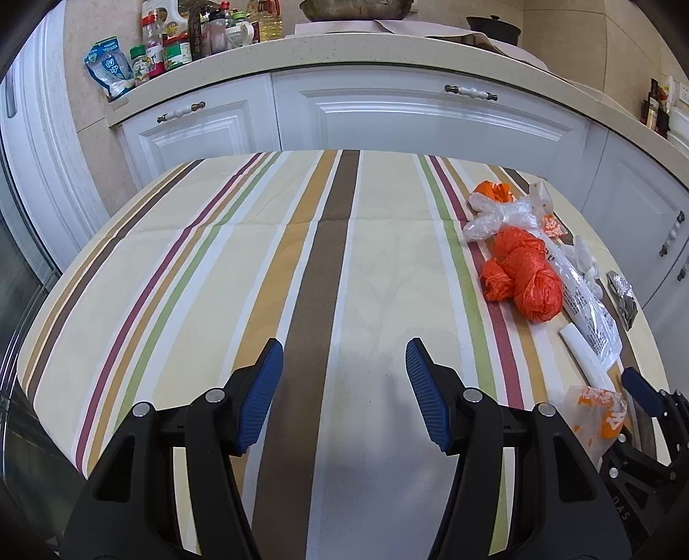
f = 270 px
Query: Who is nearer to the camera, point (366, 68) or point (238, 307)? Reply in plain English.
Result: In the comparison between point (366, 68) and point (238, 307), the closer to the camera is point (238, 307).
Query: What is the direct line distance between point (366, 68) and point (358, 210)? A rough figure will do. Reply in plain English.
Result: Point (366, 68) and point (358, 210) sit about 33 cm from each other.
Query: From the viewpoint of this shot, is point (269, 430) under 20 cm away?
Result: Yep.
Query: checking depth order, point (358, 210) or point (165, 423) nearer the camera? Reply in plain English.
Result: Of point (358, 210) and point (165, 423), the lower depth value goes to point (165, 423).
